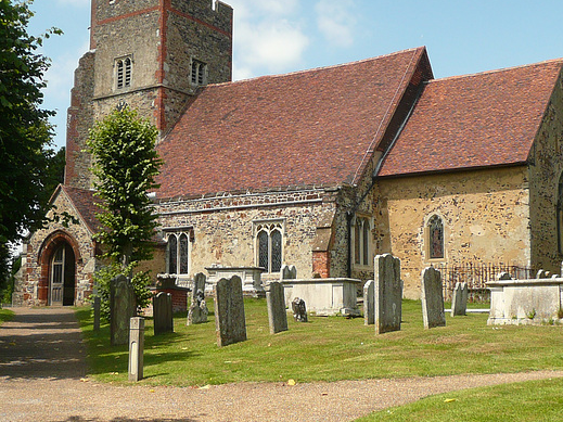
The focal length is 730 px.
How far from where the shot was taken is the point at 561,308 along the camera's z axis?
584 inches

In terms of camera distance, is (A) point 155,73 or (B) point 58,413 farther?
(A) point 155,73

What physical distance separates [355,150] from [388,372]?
18123 mm

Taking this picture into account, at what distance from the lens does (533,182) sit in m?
26.1

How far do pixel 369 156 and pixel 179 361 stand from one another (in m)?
15.9

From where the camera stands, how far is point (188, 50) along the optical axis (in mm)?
38374

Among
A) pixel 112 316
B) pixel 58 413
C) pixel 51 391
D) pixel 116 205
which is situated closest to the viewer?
pixel 58 413

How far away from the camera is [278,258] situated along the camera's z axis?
2847 cm

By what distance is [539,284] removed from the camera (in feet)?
49.7

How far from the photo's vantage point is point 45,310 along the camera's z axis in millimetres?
31358

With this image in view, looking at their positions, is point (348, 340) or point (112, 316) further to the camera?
point (112, 316)

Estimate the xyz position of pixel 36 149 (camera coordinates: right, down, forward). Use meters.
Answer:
(-5.79, -1.46, 17.14)

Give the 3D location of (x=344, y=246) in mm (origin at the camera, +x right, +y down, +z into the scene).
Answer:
(2330, 1326, 27176)

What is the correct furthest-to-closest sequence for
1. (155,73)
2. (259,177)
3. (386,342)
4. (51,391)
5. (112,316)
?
(155,73) > (259,177) > (112,316) > (386,342) > (51,391)

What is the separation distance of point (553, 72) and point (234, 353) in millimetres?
20166

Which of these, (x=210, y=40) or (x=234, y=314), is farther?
(x=210, y=40)

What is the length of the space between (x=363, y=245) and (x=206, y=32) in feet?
56.8

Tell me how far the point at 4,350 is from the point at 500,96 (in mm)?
20862

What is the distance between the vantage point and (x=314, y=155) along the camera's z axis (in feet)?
95.6

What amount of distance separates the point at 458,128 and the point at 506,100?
2.22m

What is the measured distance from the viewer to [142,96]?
123 ft

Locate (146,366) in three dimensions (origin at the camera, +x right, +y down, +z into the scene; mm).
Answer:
(-2537, 2925, 13790)

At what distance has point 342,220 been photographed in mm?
27163
